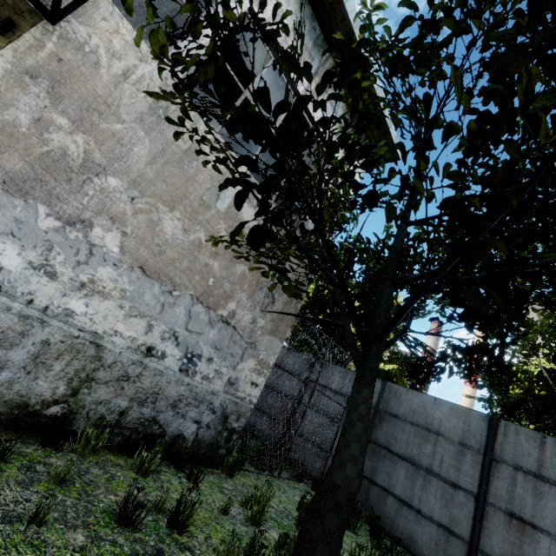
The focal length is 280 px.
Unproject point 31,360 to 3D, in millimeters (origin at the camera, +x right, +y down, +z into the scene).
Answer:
(-3148, 1049, 3553)

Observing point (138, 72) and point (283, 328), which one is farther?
point (283, 328)

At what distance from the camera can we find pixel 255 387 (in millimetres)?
6258

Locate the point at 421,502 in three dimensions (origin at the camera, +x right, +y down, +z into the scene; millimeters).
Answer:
(3645, 5693, 7047)

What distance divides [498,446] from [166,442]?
764 cm

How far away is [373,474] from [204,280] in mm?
7467

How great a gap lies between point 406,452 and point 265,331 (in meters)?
5.51

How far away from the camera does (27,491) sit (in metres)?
2.67

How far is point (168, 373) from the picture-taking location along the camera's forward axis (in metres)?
4.83

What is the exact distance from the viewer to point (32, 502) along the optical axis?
101 inches

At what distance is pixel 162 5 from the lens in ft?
27.6

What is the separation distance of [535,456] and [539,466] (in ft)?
0.64

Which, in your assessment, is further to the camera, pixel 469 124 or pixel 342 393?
pixel 342 393

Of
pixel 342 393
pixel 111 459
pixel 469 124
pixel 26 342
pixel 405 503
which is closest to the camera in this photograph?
pixel 469 124

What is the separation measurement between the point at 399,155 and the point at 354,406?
8567mm

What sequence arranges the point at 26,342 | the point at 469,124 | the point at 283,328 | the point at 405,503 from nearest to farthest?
the point at 469,124 < the point at 26,342 < the point at 283,328 < the point at 405,503

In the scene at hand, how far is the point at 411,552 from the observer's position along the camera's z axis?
6691 mm

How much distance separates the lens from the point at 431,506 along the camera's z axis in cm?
691

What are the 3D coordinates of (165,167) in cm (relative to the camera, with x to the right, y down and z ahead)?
(-184, -182, 456)

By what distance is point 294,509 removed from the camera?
569 cm

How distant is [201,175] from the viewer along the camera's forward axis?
5.02m

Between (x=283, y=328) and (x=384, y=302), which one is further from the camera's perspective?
(x=283, y=328)

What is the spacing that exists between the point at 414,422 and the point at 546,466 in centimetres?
272
